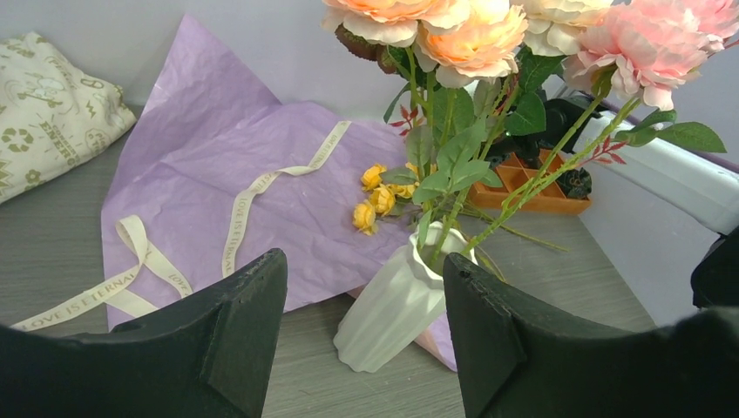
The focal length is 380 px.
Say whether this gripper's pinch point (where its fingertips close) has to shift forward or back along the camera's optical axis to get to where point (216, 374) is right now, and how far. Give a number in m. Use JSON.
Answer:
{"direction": "back", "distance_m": 0.068}

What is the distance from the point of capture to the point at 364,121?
2.767 feet

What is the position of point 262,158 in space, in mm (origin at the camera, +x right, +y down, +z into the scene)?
(-189, -95, 668)

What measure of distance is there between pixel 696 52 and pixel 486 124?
5.08 inches

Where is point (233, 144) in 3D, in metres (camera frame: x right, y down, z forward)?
(-0.239, -0.120, 0.664)

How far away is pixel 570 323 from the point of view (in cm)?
7.4

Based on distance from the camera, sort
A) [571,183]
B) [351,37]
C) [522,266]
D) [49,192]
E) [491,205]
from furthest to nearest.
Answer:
[571,183], [491,205], [522,266], [49,192], [351,37]

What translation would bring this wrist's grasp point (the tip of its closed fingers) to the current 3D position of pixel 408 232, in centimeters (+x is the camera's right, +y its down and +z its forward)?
(7.3, 2.1, 53.1)

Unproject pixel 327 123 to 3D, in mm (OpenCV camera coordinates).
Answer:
(-87, -183, 778)

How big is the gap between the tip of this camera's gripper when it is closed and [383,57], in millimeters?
112

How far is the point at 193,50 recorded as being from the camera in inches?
24.59

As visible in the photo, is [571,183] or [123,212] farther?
[571,183]

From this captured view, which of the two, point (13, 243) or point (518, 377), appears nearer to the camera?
point (518, 377)

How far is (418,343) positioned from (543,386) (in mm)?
491

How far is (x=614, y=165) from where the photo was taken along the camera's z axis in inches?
17.42

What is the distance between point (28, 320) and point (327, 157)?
482 mm

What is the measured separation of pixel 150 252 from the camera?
481 millimetres

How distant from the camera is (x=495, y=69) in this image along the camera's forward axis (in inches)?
8.29

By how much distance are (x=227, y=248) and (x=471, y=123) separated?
392mm

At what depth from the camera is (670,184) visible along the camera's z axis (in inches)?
15.91

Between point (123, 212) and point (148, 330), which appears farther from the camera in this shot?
point (123, 212)

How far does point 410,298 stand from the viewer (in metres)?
0.36

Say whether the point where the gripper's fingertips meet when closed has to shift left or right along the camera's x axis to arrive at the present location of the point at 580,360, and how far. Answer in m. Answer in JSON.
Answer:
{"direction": "right", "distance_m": 0.032}

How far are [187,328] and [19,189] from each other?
0.56m

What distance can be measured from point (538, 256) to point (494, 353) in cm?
75.6

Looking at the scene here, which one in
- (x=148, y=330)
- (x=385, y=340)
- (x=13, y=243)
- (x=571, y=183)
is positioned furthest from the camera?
(x=571, y=183)

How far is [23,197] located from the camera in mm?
480
